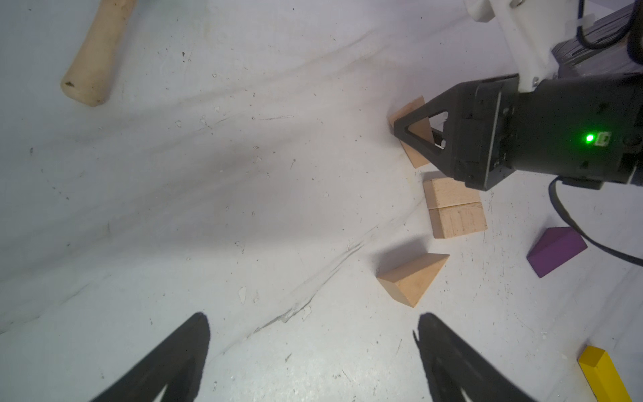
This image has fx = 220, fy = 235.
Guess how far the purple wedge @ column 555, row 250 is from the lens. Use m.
About 0.267 metres.
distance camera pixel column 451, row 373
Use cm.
About 7.4 centimetres.
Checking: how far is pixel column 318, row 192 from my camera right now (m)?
About 0.213 metres.
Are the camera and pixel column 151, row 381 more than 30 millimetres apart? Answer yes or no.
Yes.
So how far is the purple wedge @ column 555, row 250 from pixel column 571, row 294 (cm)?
About 6.8 centimetres.
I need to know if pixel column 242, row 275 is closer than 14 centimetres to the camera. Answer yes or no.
No.
